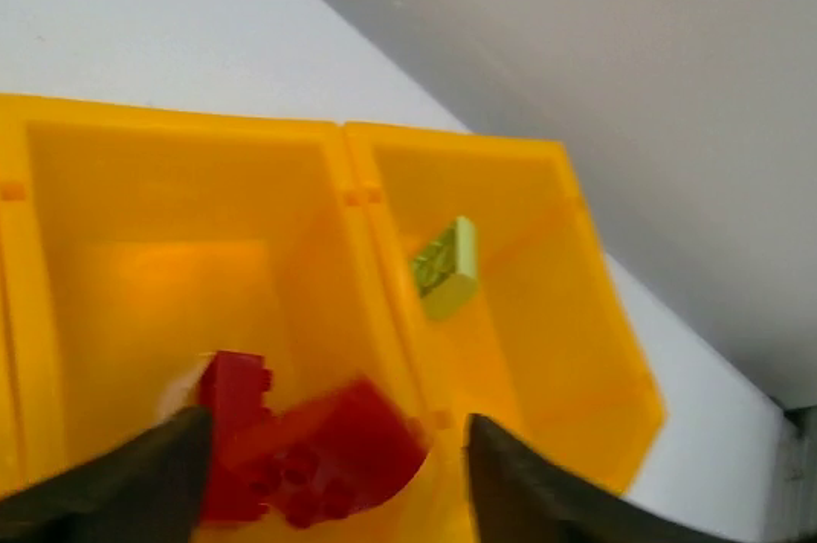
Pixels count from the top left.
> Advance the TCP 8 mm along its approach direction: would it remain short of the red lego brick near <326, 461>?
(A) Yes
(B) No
A
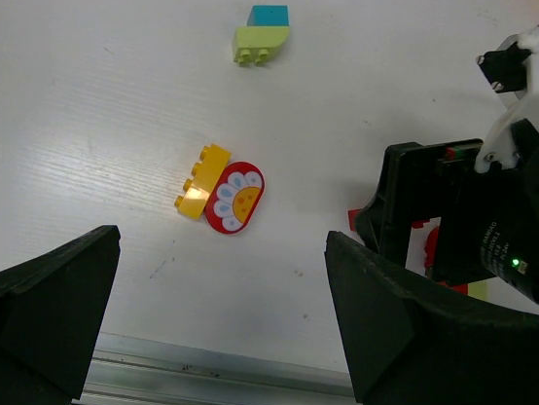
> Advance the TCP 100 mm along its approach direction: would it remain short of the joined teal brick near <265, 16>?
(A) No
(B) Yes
B
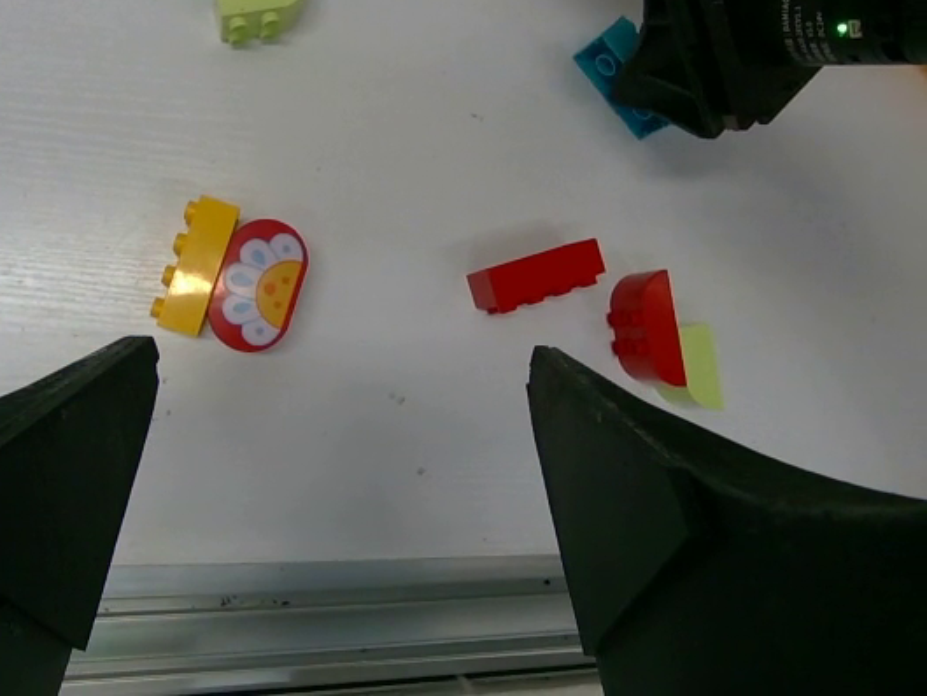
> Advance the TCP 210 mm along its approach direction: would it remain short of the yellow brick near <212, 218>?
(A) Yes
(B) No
B
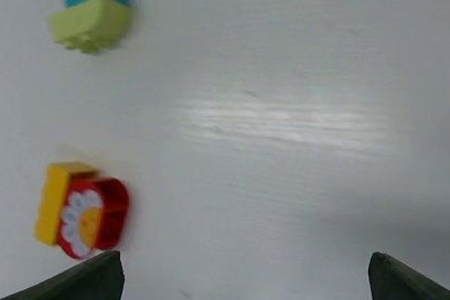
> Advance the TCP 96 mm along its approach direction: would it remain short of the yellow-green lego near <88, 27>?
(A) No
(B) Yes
B
